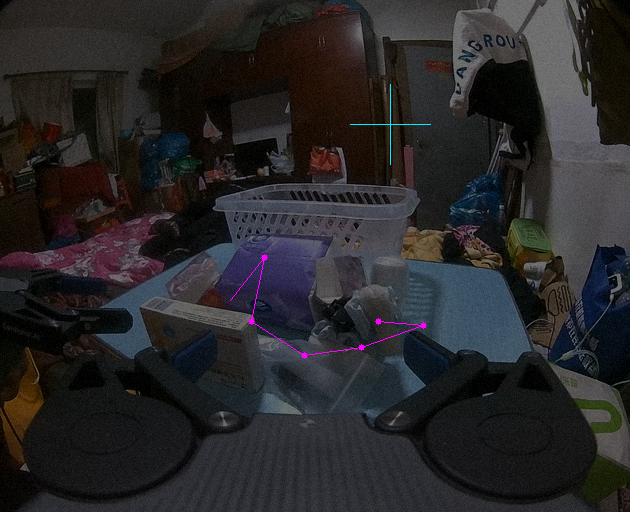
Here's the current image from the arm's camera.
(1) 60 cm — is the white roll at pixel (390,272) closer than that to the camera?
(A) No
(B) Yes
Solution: (B)
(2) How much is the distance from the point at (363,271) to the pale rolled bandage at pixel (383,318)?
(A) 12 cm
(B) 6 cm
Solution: (B)
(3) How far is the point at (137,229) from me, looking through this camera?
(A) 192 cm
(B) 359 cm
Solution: (A)
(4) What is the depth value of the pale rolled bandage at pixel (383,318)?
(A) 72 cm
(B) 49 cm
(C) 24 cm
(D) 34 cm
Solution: (C)
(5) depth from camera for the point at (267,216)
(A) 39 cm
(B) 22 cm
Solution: (A)
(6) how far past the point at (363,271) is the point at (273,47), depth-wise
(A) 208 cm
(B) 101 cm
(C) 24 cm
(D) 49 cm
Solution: (A)
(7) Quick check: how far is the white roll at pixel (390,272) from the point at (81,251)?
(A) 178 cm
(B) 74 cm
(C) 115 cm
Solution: (A)
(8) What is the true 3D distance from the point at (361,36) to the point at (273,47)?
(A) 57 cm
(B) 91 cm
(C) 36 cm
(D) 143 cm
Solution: (B)
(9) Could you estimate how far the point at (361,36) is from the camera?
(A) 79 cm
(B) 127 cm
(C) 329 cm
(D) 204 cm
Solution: (D)
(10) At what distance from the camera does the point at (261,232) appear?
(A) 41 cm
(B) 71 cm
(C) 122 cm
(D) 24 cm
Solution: (A)
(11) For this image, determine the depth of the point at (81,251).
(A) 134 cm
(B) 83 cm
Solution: (A)
